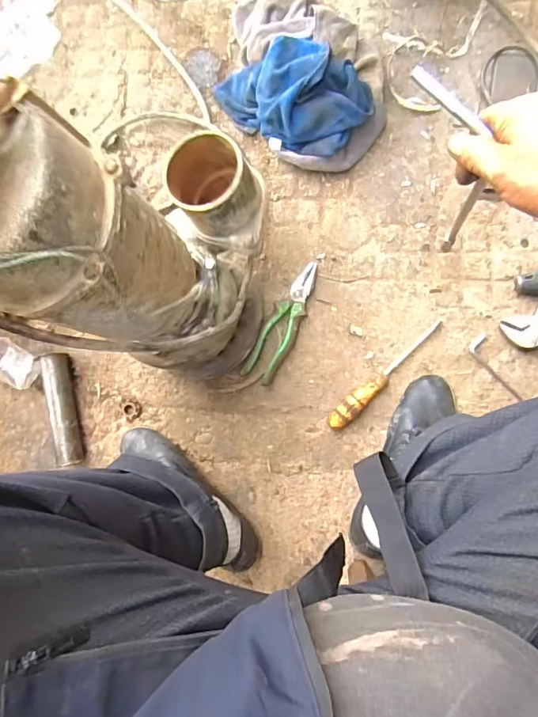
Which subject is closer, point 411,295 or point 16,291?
point 16,291

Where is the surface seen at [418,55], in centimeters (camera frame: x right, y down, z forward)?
(22.5, -45.4, 71.7)

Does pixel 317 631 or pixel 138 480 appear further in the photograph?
pixel 138 480

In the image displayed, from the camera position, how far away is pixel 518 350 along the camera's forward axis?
26.74 inches

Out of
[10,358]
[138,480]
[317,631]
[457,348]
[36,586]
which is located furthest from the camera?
[10,358]

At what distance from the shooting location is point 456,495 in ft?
1.55

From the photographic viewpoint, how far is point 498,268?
0.69m

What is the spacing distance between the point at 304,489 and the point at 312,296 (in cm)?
29.1

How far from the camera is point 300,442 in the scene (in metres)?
0.72

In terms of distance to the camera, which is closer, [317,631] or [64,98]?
[317,631]

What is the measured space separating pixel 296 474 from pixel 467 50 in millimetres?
684

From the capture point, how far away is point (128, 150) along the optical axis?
781 mm

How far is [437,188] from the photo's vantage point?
713 mm

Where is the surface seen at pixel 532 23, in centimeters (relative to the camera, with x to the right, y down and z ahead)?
(38.4, -48.9, 69.7)

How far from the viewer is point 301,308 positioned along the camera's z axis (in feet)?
2.34

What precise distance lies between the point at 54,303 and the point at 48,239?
0.215 feet

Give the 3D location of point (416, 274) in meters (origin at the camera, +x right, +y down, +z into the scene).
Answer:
(0.220, -0.126, 0.712)

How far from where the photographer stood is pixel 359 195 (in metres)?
0.73

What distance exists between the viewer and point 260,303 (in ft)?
2.37

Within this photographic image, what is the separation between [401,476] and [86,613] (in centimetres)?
34.4

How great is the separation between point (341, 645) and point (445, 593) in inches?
6.08

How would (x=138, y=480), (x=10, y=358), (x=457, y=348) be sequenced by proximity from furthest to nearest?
(x=10, y=358) > (x=457, y=348) > (x=138, y=480)

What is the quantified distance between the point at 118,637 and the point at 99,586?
0.128ft
